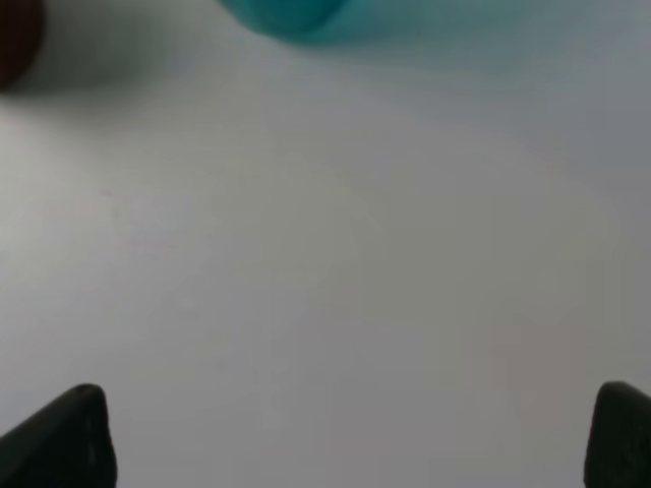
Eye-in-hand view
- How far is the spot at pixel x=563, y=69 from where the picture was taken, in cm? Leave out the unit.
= 27.0
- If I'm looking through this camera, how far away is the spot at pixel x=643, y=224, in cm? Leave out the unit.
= 26.4
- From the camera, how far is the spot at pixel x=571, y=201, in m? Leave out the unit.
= 0.270
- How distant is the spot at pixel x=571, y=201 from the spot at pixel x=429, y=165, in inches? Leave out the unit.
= 2.5
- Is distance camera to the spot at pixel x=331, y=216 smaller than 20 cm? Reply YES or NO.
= NO
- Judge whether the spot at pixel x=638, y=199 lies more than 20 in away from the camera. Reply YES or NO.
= NO
